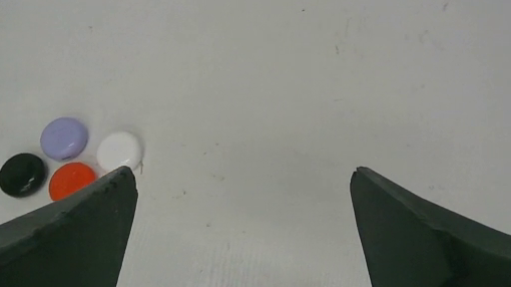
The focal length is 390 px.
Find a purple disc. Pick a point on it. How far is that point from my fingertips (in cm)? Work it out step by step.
Where the fingertips would meet: pixel (244, 175), depth ~ 14.9 cm
Purple disc: pixel (64, 135), depth ~ 42.2 cm
Ahead = object depth - fingertip depth = 42.2 - 14.9 = 27.3 cm
Right of the fingertips ~ -19.8 cm
Down from the fingertips ~ -1.0 cm
Straight-line distance = sqrt(ahead**2 + right**2 + down**2) = sqrt(27.3**2 + (-19.8)**2 + (-1.0)**2) = 33.7 cm
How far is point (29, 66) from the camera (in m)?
0.49
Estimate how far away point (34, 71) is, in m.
0.48
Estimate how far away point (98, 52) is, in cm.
48.9
